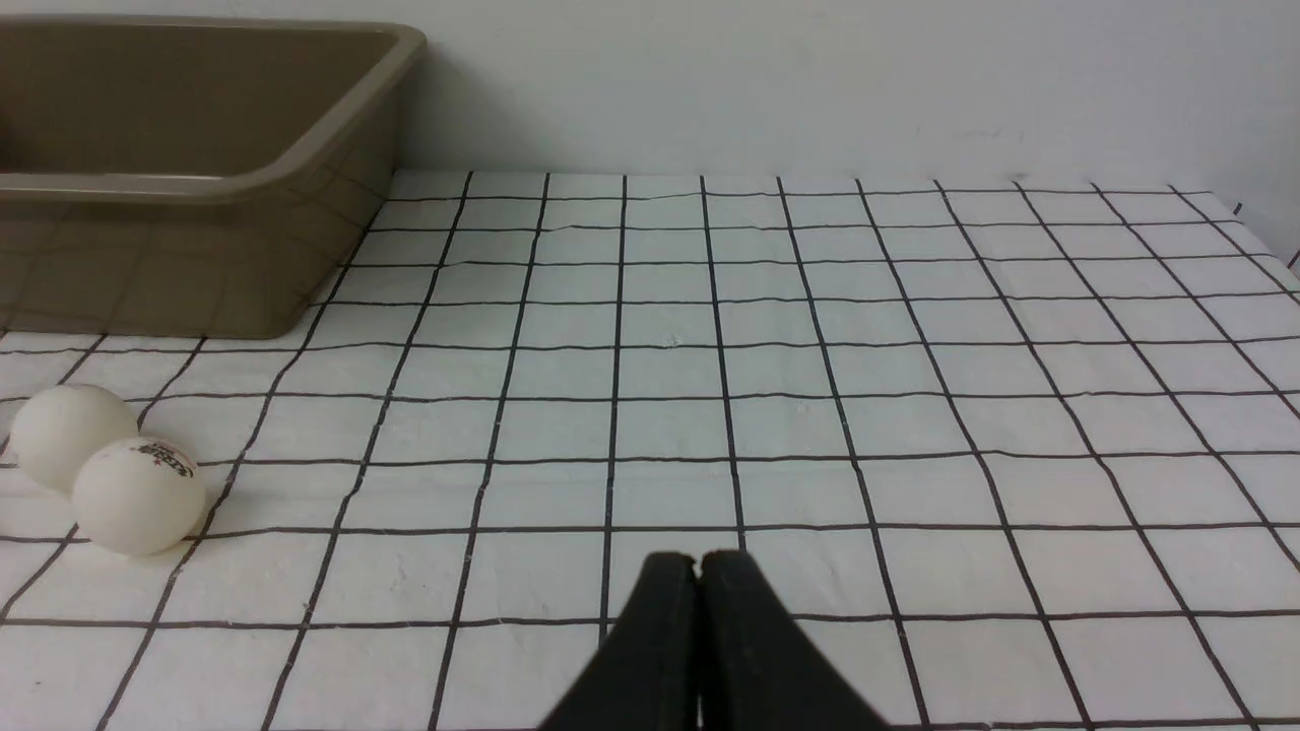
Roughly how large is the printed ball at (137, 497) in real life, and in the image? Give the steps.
True size ≈ 3.9 cm
Opposite edges: (118, 442), (157, 551)
Size in pixels = √((157 - 118)² + (551 - 442)²) = 116 px
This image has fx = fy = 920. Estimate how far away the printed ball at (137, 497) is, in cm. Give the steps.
Depth = focal length · true size / size in pixels = 920 · 3.9 / 116 = 30.9 cm
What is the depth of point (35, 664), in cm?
28.7
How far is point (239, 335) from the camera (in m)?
0.422
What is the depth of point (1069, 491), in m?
0.352
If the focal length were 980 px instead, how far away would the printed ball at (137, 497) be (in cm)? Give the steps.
Depth = focal length · true size / size in pixels = 980 · 3.9 / 116 = 32.9 cm
